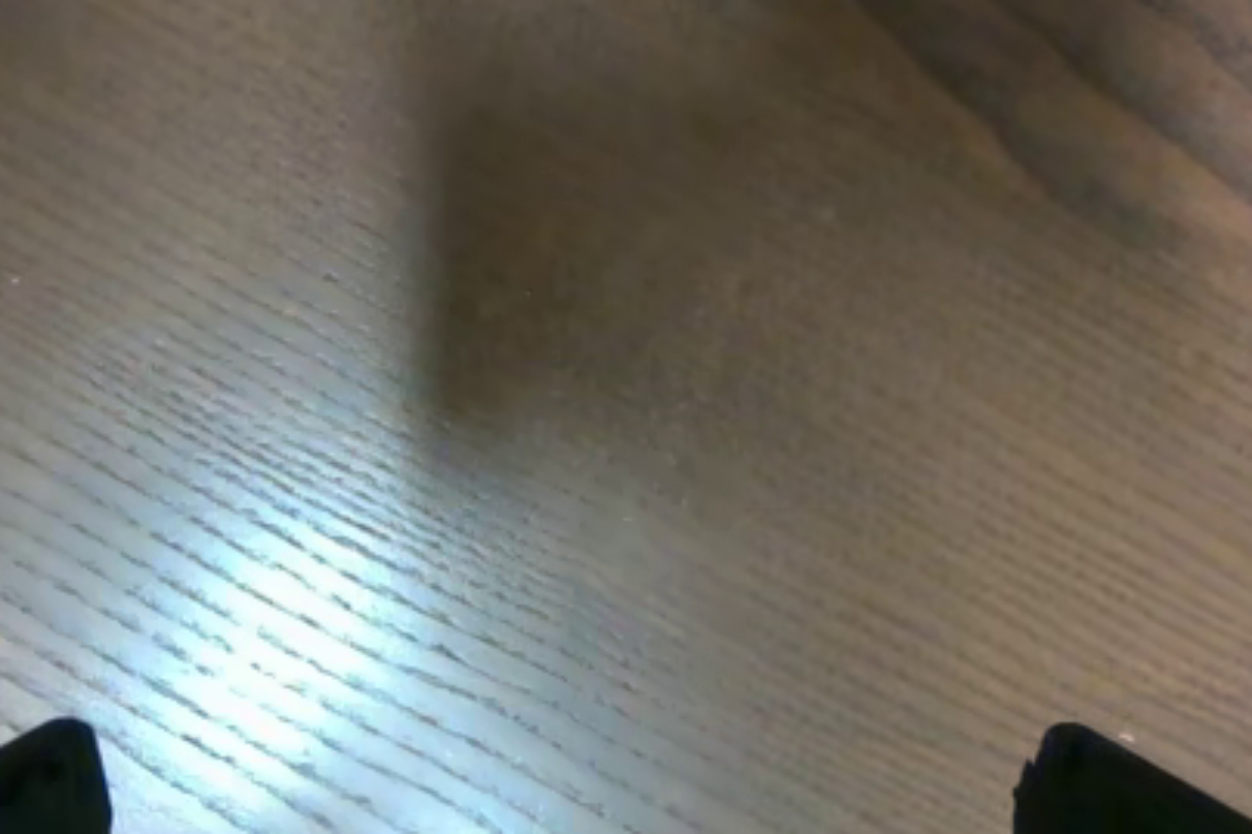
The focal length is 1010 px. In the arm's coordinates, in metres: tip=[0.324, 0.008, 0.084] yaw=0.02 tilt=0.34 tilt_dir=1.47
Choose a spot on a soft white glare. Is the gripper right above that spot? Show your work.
Soft white glare: pixel (305, 652)
Spot straight below the gripper: (529, 543)
Offset right in the picture ≈ -0.043 m
Offset up in the picture ≈ -0.021 m
Picture right, in the arm's axes = (cos(yaw), sin(yaw)) = (cos(0.02), sin(0.02)) = (1.000, 0.020)
Picture up, in the arm's axes = (-sin(yaw), cos(yaw)) = (-0.020, 1.000)
Move = offset right * picture right + offset up * picture up = -0.043 * (1.000, 0.020) + (-0.021) * (-0.020, 1.000) = (-0.043, -0.022) m
Goal = tip + move = (0.324, 0.008) + (-0.043, -0.022) = (0.281, -0.014) m
Distance to move = sqrt((-0.043)^2 + (-0.022)^2) = 0.048 m
Lined up (within 0.02 m)? 0.048 >= 0.02, so no
